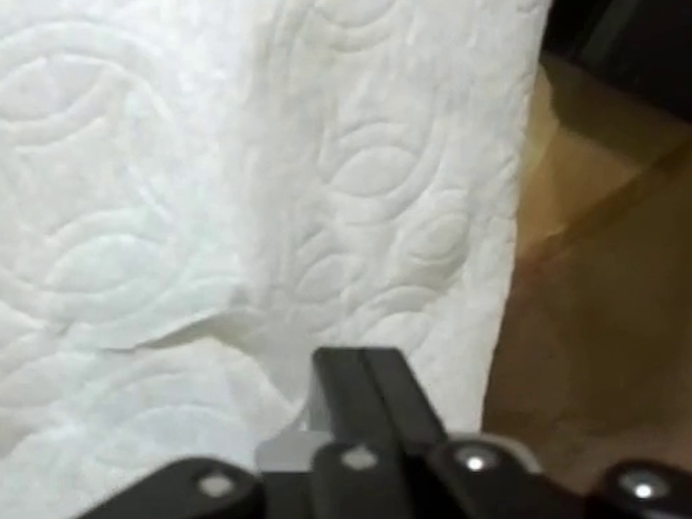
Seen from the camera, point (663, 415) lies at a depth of forty-two centimetres.
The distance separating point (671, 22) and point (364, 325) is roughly sixteen centimetres.
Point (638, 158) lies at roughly thirty-eight centimetres from the camera.
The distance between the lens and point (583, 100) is thirty-six centimetres.
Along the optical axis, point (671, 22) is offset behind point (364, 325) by twelve centimetres.
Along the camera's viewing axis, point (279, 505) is thirteen centimetres out.
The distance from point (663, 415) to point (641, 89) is sixteen centimetres.
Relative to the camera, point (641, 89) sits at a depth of thirty-one centimetres.
